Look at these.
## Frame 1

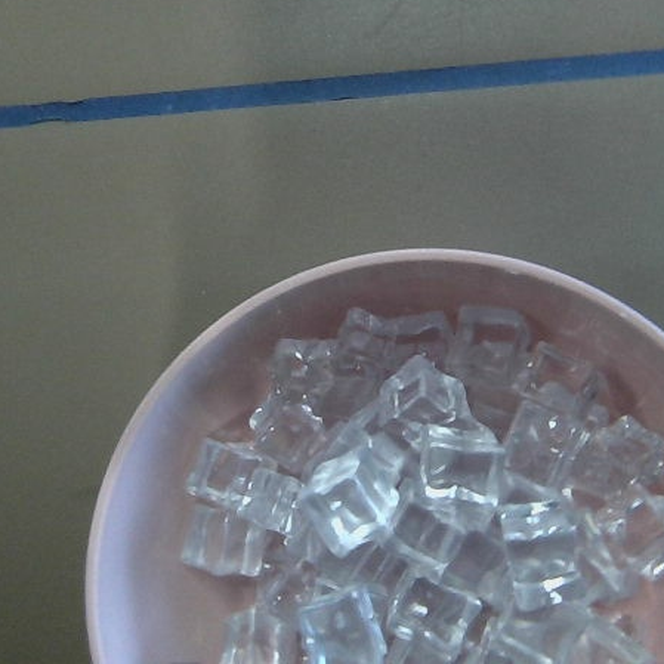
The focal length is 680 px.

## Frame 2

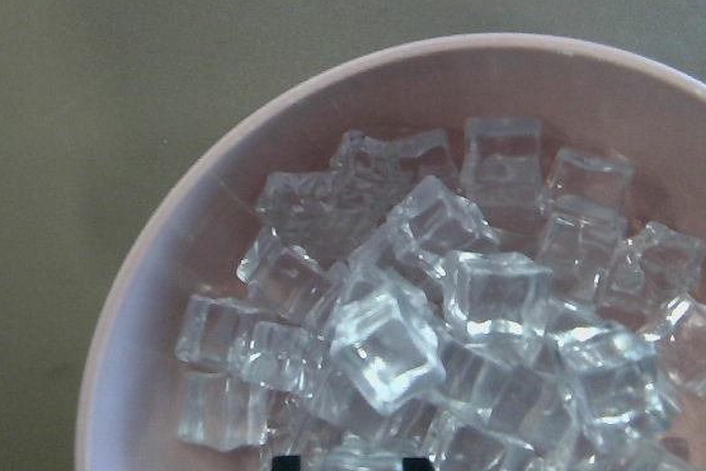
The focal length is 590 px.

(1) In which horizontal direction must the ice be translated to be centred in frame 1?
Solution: right
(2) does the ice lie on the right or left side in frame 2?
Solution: left
